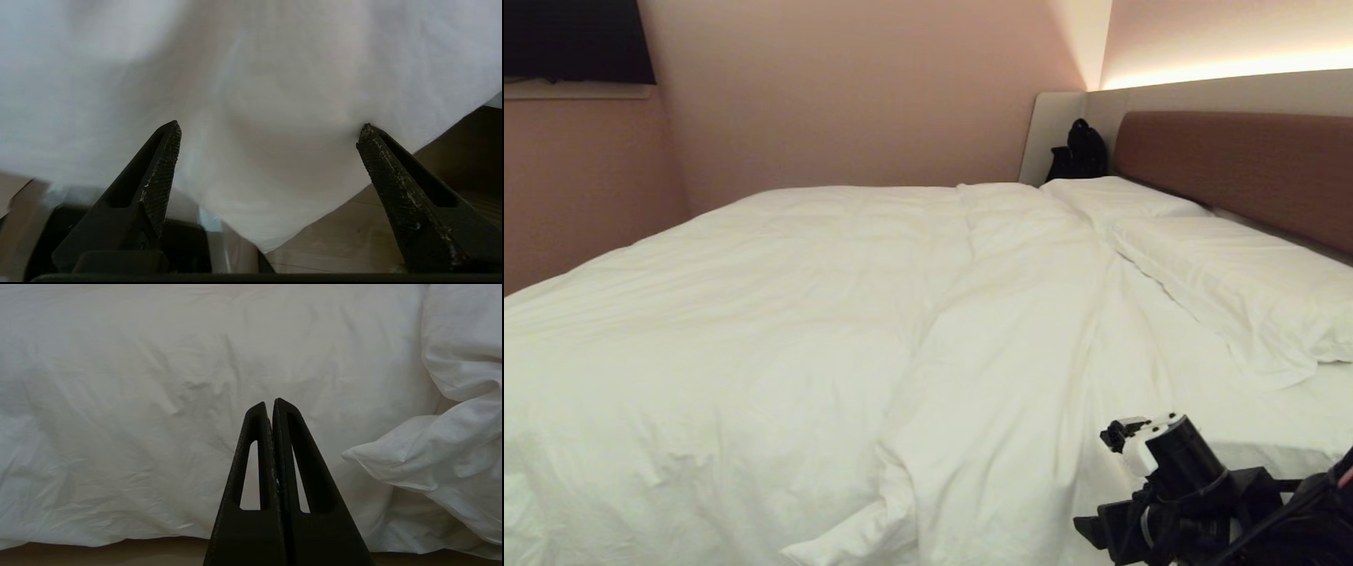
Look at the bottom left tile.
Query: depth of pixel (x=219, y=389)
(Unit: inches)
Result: About 18.4 in.
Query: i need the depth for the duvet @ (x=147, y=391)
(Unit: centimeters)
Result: The depth is 46.1 cm.
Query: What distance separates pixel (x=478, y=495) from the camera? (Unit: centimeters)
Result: The depth is 38.8 cm.
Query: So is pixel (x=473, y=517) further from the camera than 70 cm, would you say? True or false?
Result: False
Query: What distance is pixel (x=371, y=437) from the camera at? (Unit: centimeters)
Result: I'd estimate 47.6 cm.
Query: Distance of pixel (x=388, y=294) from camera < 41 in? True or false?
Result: True
